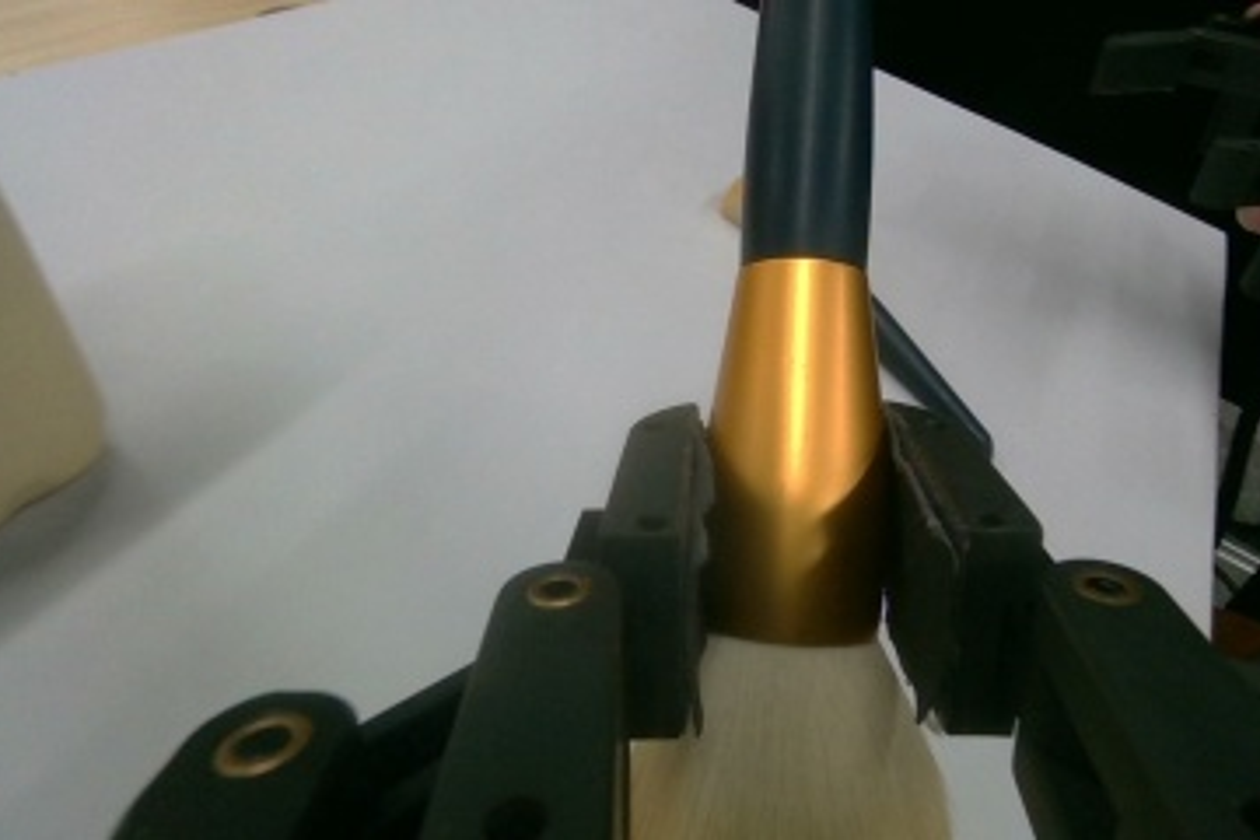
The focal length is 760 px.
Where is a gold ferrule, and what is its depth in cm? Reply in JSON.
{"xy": [796, 523], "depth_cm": 7.7}
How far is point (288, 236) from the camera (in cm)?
28.0
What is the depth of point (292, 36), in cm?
37.2
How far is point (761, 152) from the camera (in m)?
0.08
